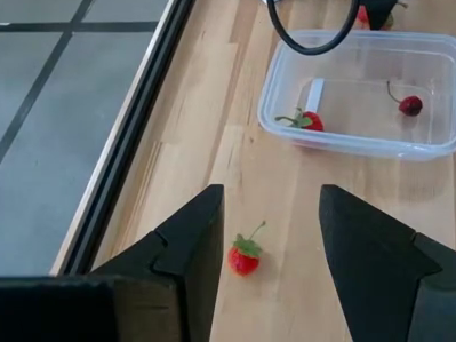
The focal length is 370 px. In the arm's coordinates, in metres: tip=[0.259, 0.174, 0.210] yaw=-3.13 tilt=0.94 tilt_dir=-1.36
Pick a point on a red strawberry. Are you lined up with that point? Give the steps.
Red strawberry: pixel (305, 121)
Spot straight below the gripper: (332, 308)
Error right in the picture ~ -0.005 m
Error up in the picture ~ 0.171 m
Picture right, in the arm's axes = (cos(yaw), sin(yaw)) = (cos(-3.13), sin(-3.13)) = (-1.000, -0.012)
Picture up, in the arm's axes = (-sin(yaw), cos(yaw)) = (0.012, -1.000)
Move = error right * picture right + error up * picture up = -0.005 * (-1.000, -0.012) + 0.171 * (0.012, -1.000) = (0.007, -0.171) m
New position = tip + move = (0.259, 0.174) + (0.007, -0.171) = (0.266, 0.003) m
Length of the move = sqrt(0.007**2 + (-0.171)**2) = 0.171 m
Lined up (within 0.02 m)? 0.171 >= 0.02, so no
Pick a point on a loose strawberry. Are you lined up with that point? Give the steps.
Loose strawberry: pixel (245, 257)
Spot straight below the gripper: (332, 308)
Error right in the picture ~ -0.068 m
Error up in the picture ~ 0.041 m
Picture right, in the arm's axes = (cos(yaw), sin(yaw)) = (cos(-3.13), sin(-3.13)) = (-1.000, -0.012)
Picture up, in the arm's axes = (-sin(yaw), cos(yaw)) = (0.012, -1.000)
Move = error right * picture right + error up * picture up = -0.068 * (-1.000, -0.012) + 0.041 * (0.012, -1.000) = (0.068, -0.040) m
New position = tip + move = (0.259, 0.174) + (0.068, -0.040) = (0.327, 0.134) m
Length of the move = sqrt(0.068**2 + (-0.040)**2) = 0.079 m
Lined up (within 0.02 m)? 0.079 >= 0.02, so no
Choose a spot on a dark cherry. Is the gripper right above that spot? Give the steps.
Dark cherry: pixel (410, 103)
Spot straight below the gripper: (332, 308)
Error right in the picture ~ 0.095 m
Error up in the picture ~ 0.176 m
Picture right, in the arm's axes = (cos(yaw), sin(yaw)) = (cos(-3.13), sin(-3.13)) = (-1.000, -0.012)
Picture up, in the arm's axes = (-sin(yaw), cos(yaw)) = (0.012, -1.000)
Move = error right * picture right + error up * picture up = 0.095 * (-1.000, -0.012) + 0.176 * (0.012, -1.000) = (-0.093, -0.177) m
New position = tip + move = (0.259, 0.174) + (-0.093, -0.177) = (0.166, -0.003) m
Length of the move = sqrt((-0.093)**2 + (-0.177)**2) = 0.200 m
Lined up (within 0.02 m)? 0.200 >= 0.02, so no
